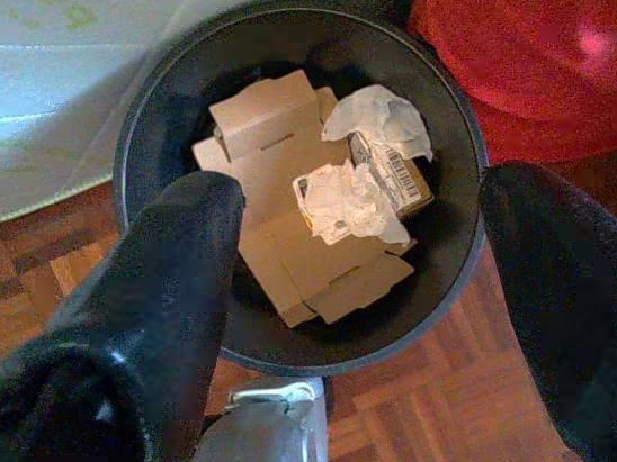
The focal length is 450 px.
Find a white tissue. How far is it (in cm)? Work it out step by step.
Position in the image: (374, 112)
Opposite edges: (377, 143), (389, 91)
Size in pixels = √((389 − 377)² + (143 − 91)²) = 53 px
Actual size ≈ 5.4 cm
Depth = focal length × actual size ÷ size in pixels = 450 × 5.4 ÷ 53 = 45.8 cm
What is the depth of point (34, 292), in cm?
64.2
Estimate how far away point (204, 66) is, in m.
0.383
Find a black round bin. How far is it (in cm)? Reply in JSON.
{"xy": [346, 51], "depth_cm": 40.9}
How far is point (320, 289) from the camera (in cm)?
47.7
